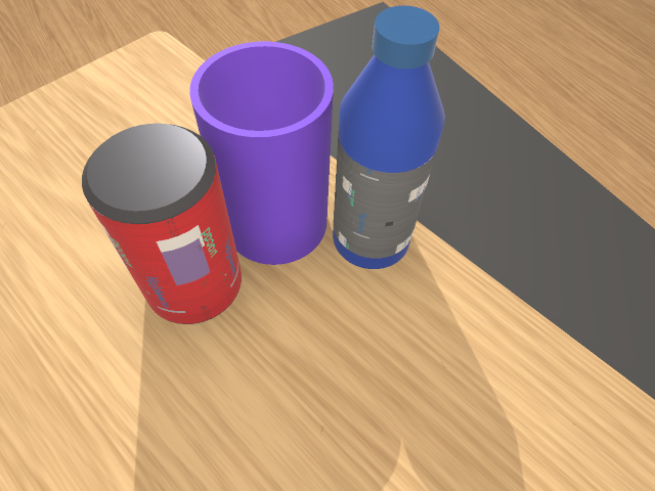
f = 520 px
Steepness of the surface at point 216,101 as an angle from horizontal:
90 degrees
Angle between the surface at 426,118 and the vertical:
25 degrees
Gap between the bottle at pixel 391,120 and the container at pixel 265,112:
5 mm
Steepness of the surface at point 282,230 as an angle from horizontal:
90 degrees
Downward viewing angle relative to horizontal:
57 degrees
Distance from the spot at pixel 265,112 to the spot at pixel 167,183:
116 mm
